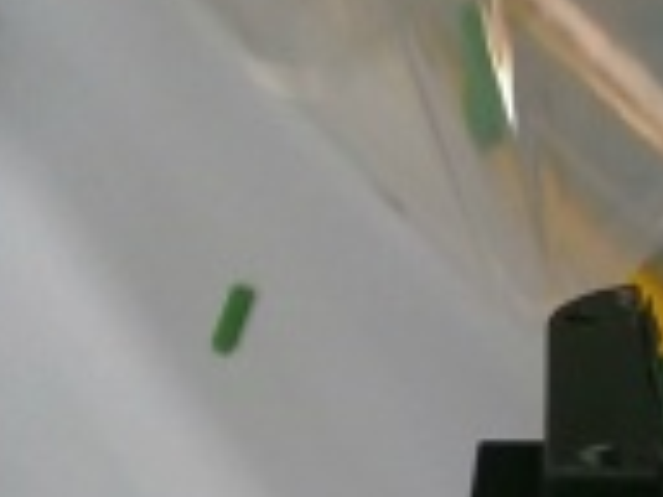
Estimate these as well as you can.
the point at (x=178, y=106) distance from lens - 47.2cm
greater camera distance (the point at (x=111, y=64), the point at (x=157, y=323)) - the point at (x=111, y=64)
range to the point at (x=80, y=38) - 50.5cm
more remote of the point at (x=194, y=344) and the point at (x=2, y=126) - the point at (x=2, y=126)
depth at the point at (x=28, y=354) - 43.2cm
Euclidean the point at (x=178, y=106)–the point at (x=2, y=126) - 7.4cm
